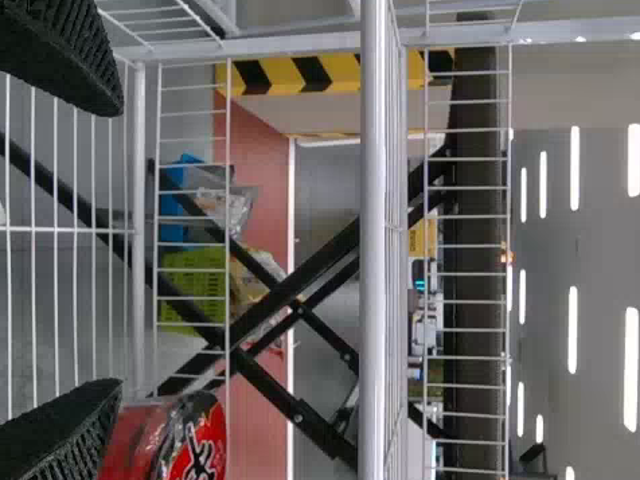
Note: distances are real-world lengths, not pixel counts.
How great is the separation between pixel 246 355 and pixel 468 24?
0.483m

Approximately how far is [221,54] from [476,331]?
0.363 metres

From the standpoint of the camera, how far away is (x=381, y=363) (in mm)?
245

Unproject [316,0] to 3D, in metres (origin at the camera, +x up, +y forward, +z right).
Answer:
(0.692, 1.528, -0.009)

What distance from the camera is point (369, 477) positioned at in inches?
9.58

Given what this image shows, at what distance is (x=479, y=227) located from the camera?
1.635ft

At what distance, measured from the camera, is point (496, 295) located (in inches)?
19.20

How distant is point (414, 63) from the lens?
4.932 feet

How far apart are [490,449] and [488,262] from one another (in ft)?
0.575

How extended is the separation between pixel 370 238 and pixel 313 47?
1.015ft

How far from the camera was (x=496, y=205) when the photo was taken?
487mm

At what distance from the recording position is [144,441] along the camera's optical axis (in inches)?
15.19

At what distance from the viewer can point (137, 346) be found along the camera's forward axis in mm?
541

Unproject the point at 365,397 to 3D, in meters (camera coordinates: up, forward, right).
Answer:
(-0.073, 0.244, 0.021)

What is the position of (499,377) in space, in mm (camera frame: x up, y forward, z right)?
(-127, 483, 167)

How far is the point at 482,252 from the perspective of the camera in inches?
19.63
